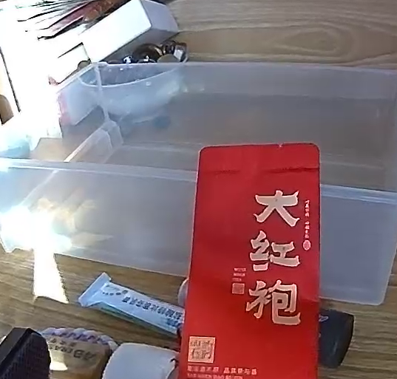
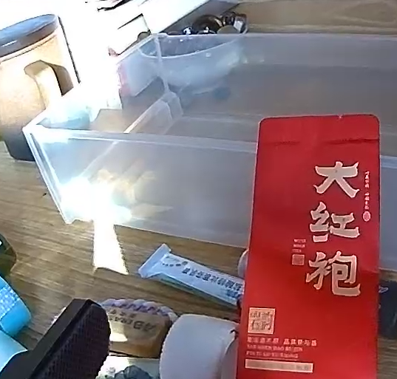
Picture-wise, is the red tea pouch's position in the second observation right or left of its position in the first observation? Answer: right
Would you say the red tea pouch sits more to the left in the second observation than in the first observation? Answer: no
